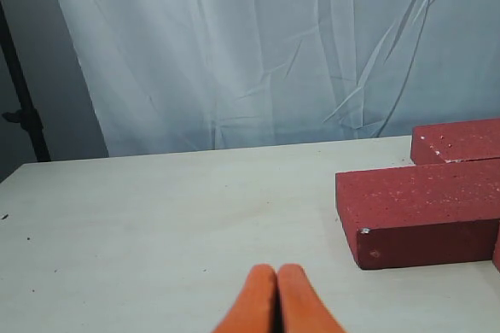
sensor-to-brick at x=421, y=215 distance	40.4 cm.
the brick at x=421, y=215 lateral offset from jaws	14.2 cm right.
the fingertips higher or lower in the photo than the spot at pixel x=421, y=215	Lower.
